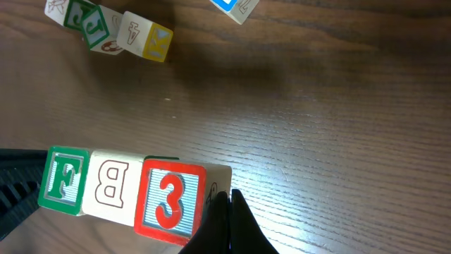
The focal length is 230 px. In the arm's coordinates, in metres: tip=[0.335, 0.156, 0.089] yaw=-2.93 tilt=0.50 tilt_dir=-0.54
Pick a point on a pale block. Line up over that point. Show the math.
Pale block: at (144, 38)
Where the gripper would land: (268, 158)
Error right in the image ~ -0.094 m
Error up in the image ~ 0.095 m
Image right, in the arm's axes = (cos(yaw), sin(yaw)) = (cos(-2.93), sin(-2.93)) = (-0.978, -0.210)
Image up, in the arm's axes = (-sin(yaw), cos(yaw)) = (0.210, -0.978)
Move = error right * image right + error up * image up = -0.094 * (-0.978, -0.210) + 0.095 * (0.210, -0.978) = (0.112, -0.073) m
Goal = tip + move = (0.335, 0.156) + (0.112, -0.073) = (0.447, 0.083) m
Distance to move = sqrt(0.112**2 + (-0.073)**2) = 0.134 m
Already lined up (within 0.02 m)? 0.134 >= 0.02, so no
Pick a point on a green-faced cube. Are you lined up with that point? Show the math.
Green-faced cube: at (61, 191)
Where the gripper would land: (268, 158)
Error right in the image ~ -0.076 m
Error up in the image ~ 0.001 m
Image right, in the arm's axes = (cos(yaw), sin(yaw)) = (cos(-2.93), sin(-2.93)) = (-0.978, -0.210)
Image up, in the arm's axes = (-sin(yaw), cos(yaw)) = (0.210, -0.978)
Move = error right * image right + error up * image up = -0.076 * (-0.978, -0.210) + 0.001 * (0.210, -0.978) = (0.075, 0.015) m
Goal = tip + move = (0.335, 0.156) + (0.075, 0.015) = (0.410, 0.171) m
Distance to move = sqrt(0.075**2 + 0.015**2) = 0.076 m
Lined up (within 0.02 m)? 0.076 >= 0.02, so no
